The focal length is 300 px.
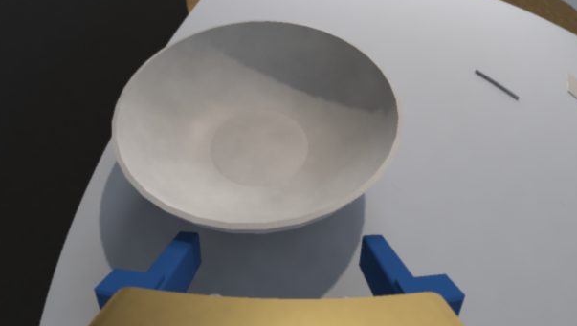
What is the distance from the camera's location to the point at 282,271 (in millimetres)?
169

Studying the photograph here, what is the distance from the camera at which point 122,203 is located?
0.624 ft

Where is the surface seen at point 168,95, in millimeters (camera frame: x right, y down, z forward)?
(-89, -51, 211)

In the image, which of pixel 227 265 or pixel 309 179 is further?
pixel 309 179

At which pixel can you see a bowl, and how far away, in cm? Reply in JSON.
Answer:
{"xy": [256, 126], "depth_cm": 22.8}

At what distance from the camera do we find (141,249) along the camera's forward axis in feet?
0.564

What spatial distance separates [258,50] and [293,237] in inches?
5.99

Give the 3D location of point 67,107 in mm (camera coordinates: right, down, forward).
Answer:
(-273, -72, 302)

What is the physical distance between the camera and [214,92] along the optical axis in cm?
23.5

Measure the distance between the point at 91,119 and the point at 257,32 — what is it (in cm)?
28.1

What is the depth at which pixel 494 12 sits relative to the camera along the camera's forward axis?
42.9cm

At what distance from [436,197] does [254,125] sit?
0.146m

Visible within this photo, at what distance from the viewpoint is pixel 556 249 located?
0.174m

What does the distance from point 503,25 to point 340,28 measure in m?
0.336

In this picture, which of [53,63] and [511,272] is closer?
[511,272]

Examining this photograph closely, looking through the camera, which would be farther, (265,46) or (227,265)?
(265,46)

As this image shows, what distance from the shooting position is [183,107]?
219 mm

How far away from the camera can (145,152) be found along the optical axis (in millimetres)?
177
